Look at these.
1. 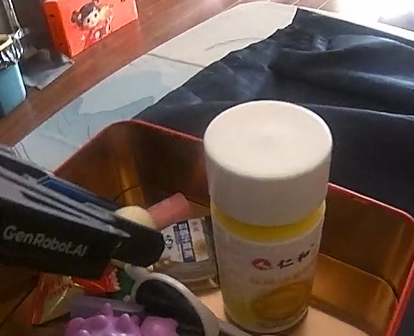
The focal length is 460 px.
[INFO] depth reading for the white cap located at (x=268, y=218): 16.5 centimeters
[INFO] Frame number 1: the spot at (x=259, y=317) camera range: 20.8 centimeters
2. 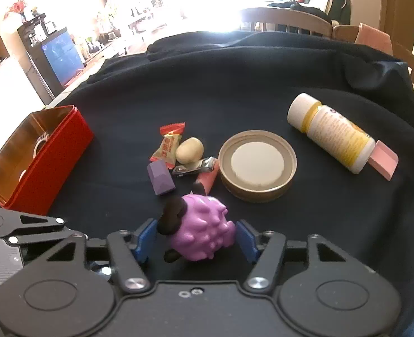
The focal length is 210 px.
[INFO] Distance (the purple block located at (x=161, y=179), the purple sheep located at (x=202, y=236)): 10.1 centimeters
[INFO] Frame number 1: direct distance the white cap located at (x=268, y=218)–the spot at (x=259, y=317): 6.7 centimeters
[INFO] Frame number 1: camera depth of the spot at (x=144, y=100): 40.5 centimeters
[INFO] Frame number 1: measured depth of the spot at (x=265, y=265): 18.2 centimeters
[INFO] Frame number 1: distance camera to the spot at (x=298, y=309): 21.1 centimeters
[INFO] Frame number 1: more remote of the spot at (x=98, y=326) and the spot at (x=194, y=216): the spot at (x=194, y=216)
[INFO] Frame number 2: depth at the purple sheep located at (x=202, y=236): 12.4 centimeters
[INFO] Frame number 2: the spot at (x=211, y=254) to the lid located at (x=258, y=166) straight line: 10.0 centimeters
